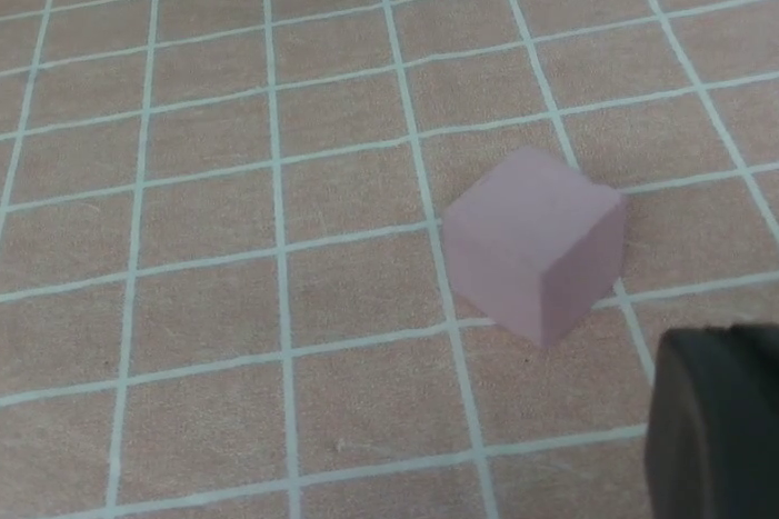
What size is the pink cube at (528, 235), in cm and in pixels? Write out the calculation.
Physical span ~ 5.0 cm
Edge pixels: (467, 190), (607, 294)
Span in the image = sqrt((607 - 467)**2 + (294 - 190)**2) = 174 px
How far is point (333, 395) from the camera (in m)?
0.275
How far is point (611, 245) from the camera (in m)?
0.270
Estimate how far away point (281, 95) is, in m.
0.371
